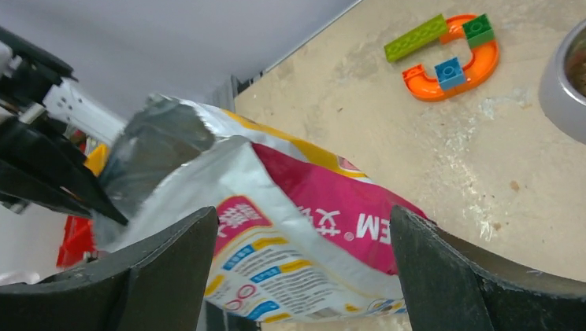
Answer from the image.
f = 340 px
Operator: What's the camera's distance to the bag at column 318, row 214 (centimeters)? Number only.
Robot: 24.5
Operator: The surface at column 246, row 46 and the bag at column 318, row 214: distance (centimeters)? Number only.
Robot: 60.6
Operator: Which is farther away in this picture, the surface at column 246, row 46 or the surface at column 2, row 175?
Robot: surface at column 246, row 46
Operator: Find the distance between the surface at column 514, row 123 and the surface at column 287, row 51. Report lengths in centimeters. Number only.
Robot: 51.8
Operator: Need to know if the surface at column 231, row 138 is further from the camera than the surface at column 514, row 123.
Robot: no
Operator: ok so the surface at column 187, row 270 and the surface at column 20, row 72, which one is further away from the camera in this shot
Robot: surface at column 20, row 72
Operator: Please compute the straight-line distance between the surface at column 2, row 175 and the surface at column 187, row 270. Report lengths in centimeters. Number only.
Robot: 23.6
